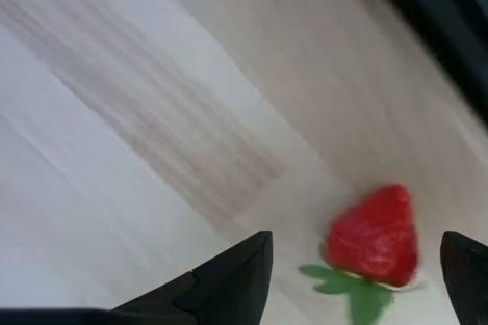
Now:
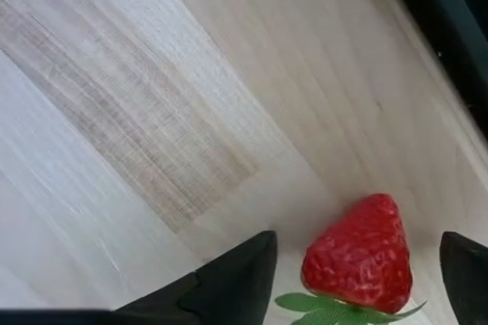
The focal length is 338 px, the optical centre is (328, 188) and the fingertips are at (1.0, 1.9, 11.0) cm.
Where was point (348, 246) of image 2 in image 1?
[363, 228]
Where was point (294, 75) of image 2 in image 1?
[308, 85]
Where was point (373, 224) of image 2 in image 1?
[386, 210]
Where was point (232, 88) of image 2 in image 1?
[257, 104]
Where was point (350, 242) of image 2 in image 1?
[364, 224]
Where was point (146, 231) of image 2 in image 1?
[192, 230]
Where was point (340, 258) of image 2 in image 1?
[355, 237]
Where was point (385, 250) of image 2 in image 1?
[397, 231]
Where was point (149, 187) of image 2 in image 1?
[195, 194]
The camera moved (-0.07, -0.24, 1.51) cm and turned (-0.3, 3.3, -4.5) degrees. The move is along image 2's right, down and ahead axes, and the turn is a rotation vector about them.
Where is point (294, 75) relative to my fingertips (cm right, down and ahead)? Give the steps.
Same point in image 1: (308, 85)
Lens distortion: small
With the camera's turn undone = (308, 85) rotated by (0.3, -3.3, 4.5) degrees = (297, 81)
Parallax in y = 81 - 75 = 6 px, too small to triangulate
Depth by eye ≈ 9.3 cm
Right of the camera = (x - centre x) · depth / focal length = (294 - 328) · 9.3 / 338 = -0.9 cm
Down from the camera = (y - centre y) · depth / focal length = (75 - 188) · 9.3 / 338 = -3.1 cm
Offset = (right, down, depth) - fingertips = (-0.9, -3.1, 9.3) - (1.0, 1.9, 11.0) = (-1.9, -5.0, -1.7) cm
Between the fingers? no
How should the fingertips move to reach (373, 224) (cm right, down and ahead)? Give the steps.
Same point in image 1: (386, 210)
Lens distortion: small
With the camera's turn undone = (386, 210) rotated by (0.3, -3.3, 4.5) degrees = (364, 212)
Parallax in y = 212 - 224 = -12 px
Pixels from centre = 212 - 188 = 24 px
Depth = (focal length · move down - pixels from centre · move ahead) / parallax = (338 · (-0.24) - 24 · 1.51) / (-12) = (-81.12 - 36.24) / (-12) = -117.36 / (-12) = 9.8 cm
Right of the camera = (x - centre x) · depth / focal length = (373 - 328) · 9.8 / 338 = 1.3 cm
Down from the camera = (y - centre y) · depth / focal length = (224 - 188) · 9.8 / 338 = 1.0 cm
Offset = (right, down, depth) - fingertips = (1.3, 1.0, 9.8) - (1.0, 1.9, 11.0) = (0.3, -0.9, -1.2) cm
Between the fingers? maybe
